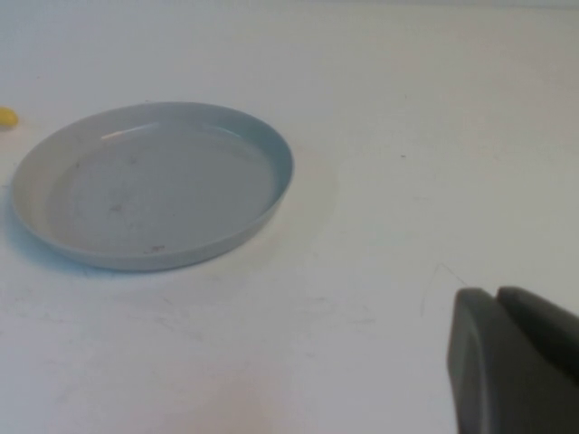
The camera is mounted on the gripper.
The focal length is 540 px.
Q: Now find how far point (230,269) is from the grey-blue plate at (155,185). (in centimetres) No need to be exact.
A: 10cm
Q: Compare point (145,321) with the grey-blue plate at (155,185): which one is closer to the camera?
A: point (145,321)
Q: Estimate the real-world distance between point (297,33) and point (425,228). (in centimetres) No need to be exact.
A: 33cm
